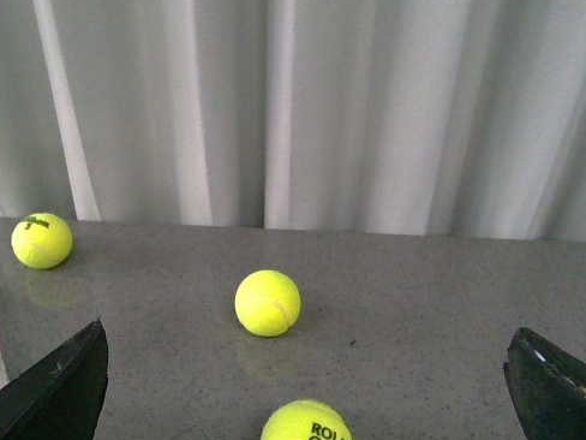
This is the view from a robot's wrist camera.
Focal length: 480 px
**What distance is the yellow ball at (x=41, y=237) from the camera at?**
Maybe 0.564 meters.

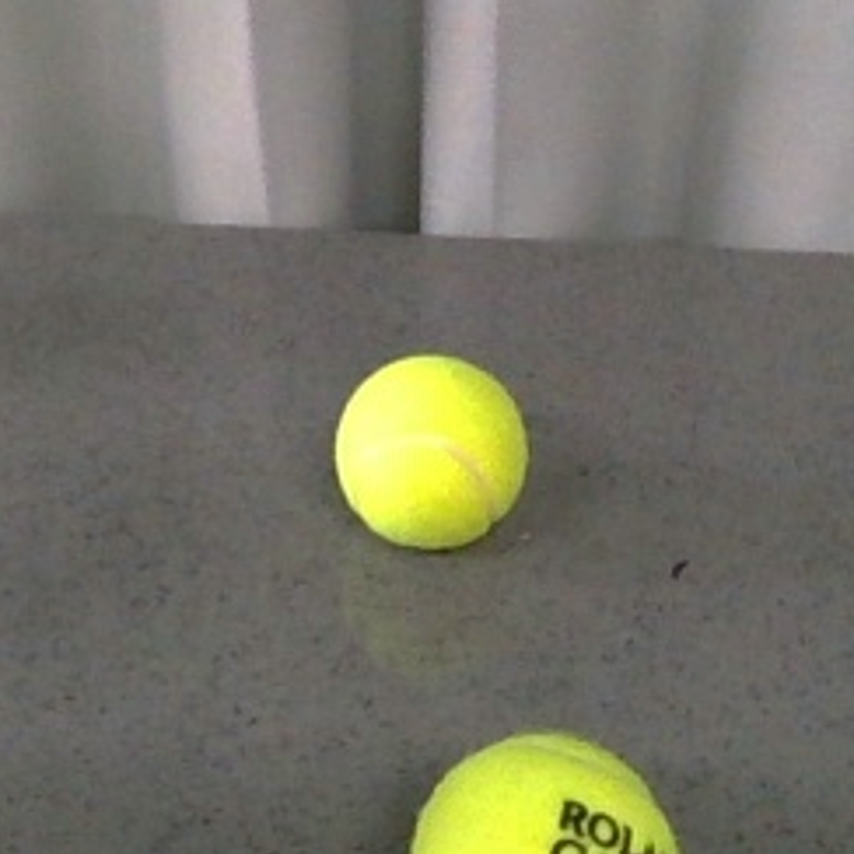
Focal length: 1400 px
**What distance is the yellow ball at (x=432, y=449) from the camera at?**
Maybe 0.466 meters.

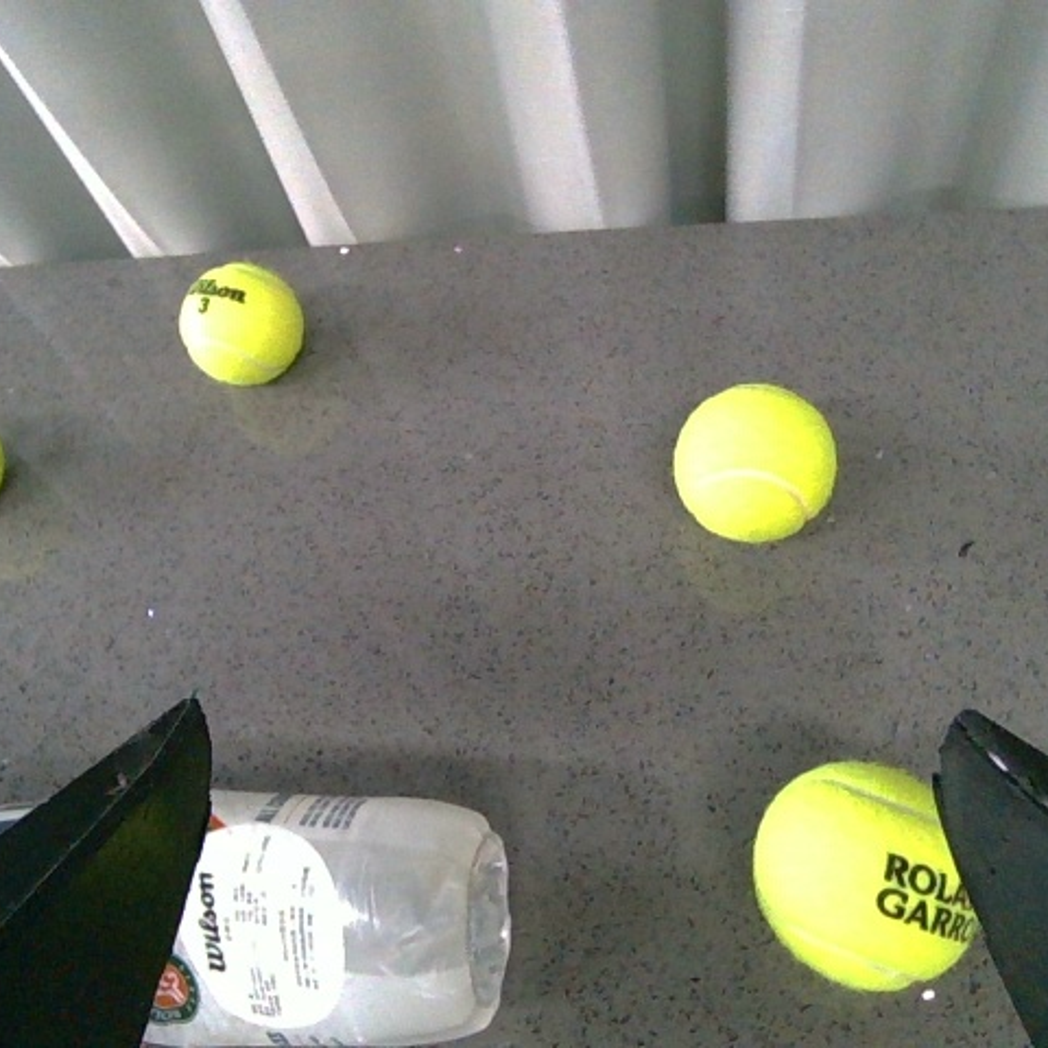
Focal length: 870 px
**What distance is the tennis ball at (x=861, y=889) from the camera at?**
Maybe 0.249 meters.

